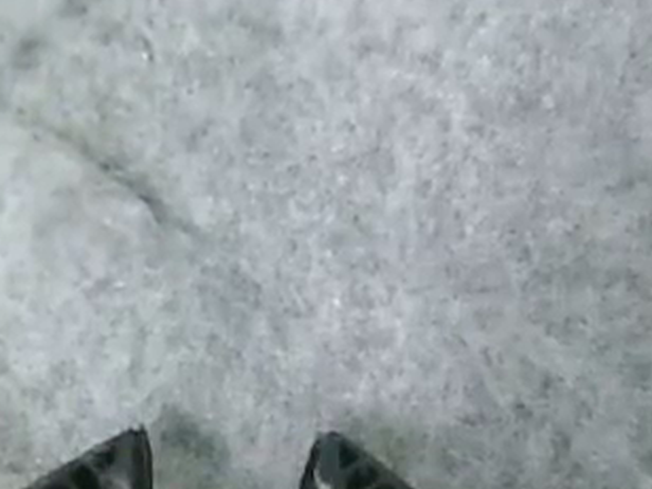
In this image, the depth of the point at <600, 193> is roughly 14.9 centimetres.
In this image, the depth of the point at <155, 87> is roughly 13.7 centimetres.
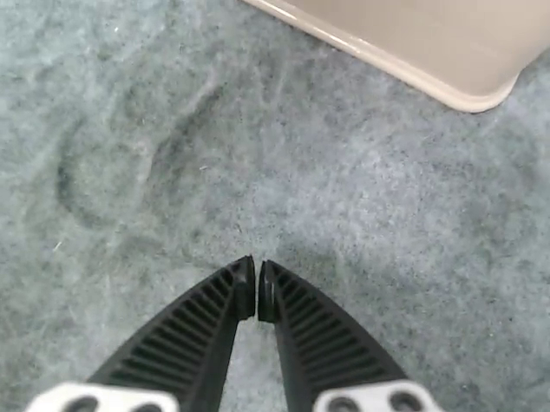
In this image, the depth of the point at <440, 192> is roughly 15.7 centimetres.
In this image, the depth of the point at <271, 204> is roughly 15.7 centimetres.
